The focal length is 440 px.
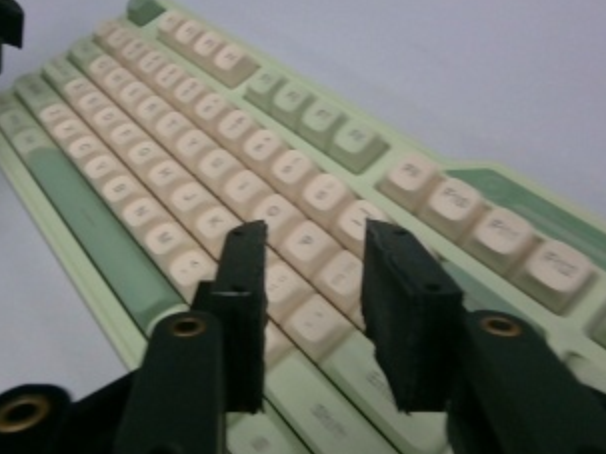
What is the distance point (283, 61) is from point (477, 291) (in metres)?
0.20

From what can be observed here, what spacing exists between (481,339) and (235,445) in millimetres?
89

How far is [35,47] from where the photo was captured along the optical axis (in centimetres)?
32.0

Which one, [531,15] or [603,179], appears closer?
[603,179]

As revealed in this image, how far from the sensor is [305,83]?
0.20m

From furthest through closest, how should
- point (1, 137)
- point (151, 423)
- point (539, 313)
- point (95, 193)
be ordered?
point (1, 137) → point (95, 193) → point (539, 313) → point (151, 423)

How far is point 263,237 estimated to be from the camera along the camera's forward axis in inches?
3.72

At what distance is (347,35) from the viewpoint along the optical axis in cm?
28.2

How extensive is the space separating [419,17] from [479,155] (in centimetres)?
12.3

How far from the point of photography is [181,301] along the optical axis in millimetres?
158

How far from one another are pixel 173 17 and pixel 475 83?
0.17 metres

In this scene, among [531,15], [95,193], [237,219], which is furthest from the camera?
[531,15]

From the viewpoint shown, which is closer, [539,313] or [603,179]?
[539,313]

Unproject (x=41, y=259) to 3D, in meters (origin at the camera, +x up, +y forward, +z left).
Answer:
(-0.016, 0.206, 0.129)

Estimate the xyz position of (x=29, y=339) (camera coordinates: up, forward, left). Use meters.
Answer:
(-0.049, 0.183, 0.120)

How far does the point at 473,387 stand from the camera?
6.7 centimetres

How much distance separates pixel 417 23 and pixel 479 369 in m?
0.27

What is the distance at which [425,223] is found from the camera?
161 millimetres

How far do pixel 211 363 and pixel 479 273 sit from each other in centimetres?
11.3

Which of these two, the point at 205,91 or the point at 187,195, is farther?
the point at 205,91

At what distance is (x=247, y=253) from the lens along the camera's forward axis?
0.288ft

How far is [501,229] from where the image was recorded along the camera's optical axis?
0.15 metres

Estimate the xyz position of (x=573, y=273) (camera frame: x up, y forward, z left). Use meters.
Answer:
(-0.014, 0.136, -0.081)
